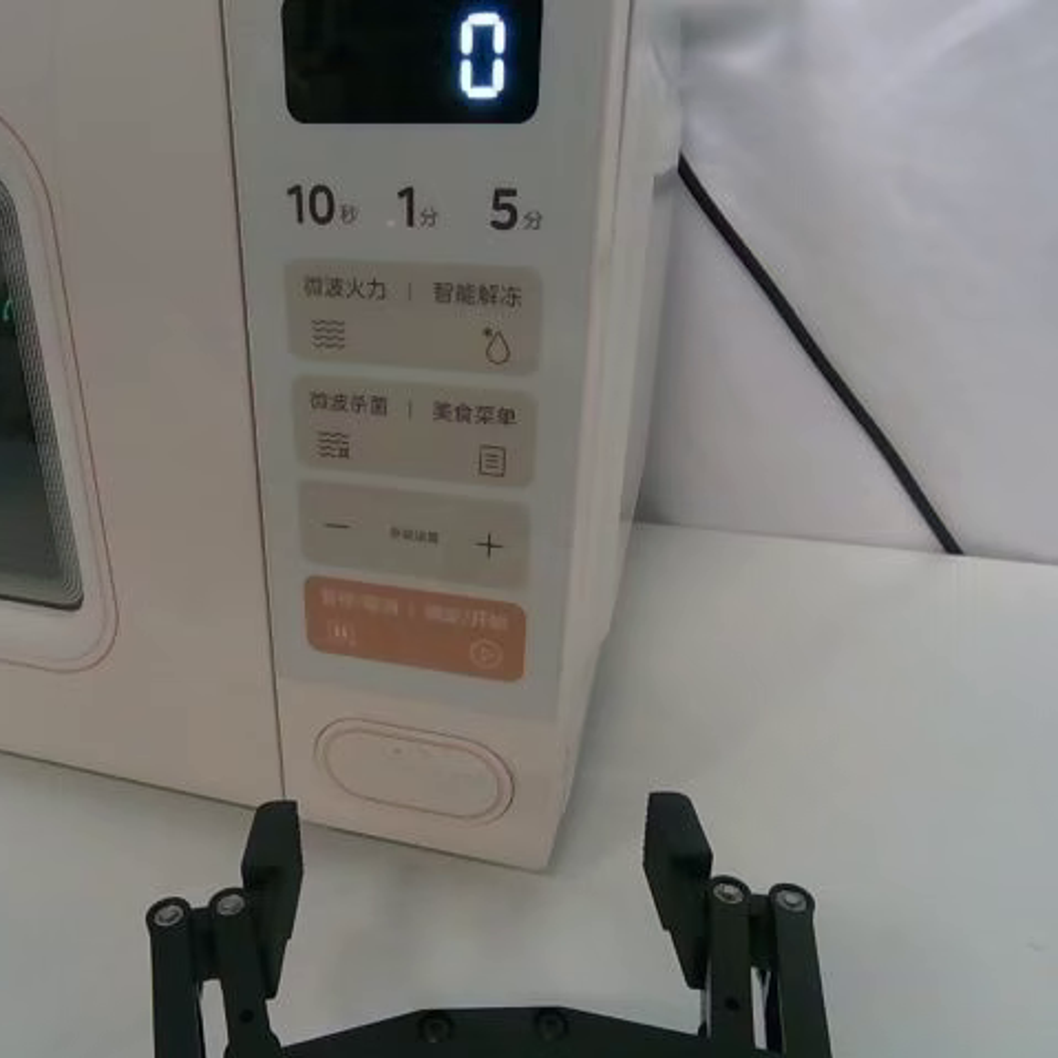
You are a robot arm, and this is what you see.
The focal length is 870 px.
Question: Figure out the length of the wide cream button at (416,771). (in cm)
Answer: Roughly 5.8 cm.

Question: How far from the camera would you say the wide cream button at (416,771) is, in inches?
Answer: Roughly 9.7 in.

